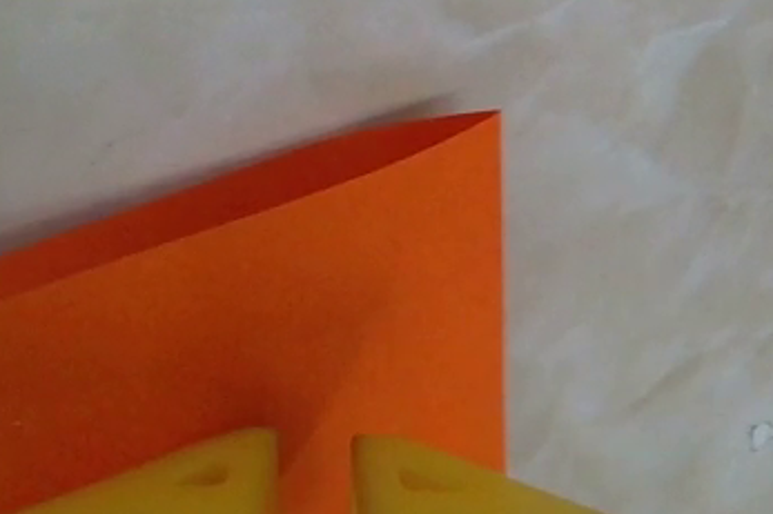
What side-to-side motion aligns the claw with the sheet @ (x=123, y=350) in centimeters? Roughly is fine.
Just about 2 cm left.
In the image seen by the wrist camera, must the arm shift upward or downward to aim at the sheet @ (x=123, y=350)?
That's a move up.
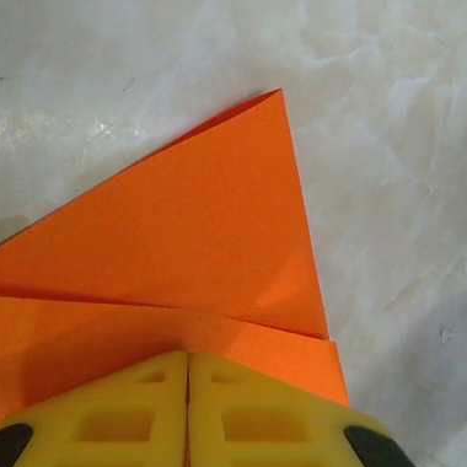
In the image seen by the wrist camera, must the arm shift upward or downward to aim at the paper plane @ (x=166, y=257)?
That's a move up.
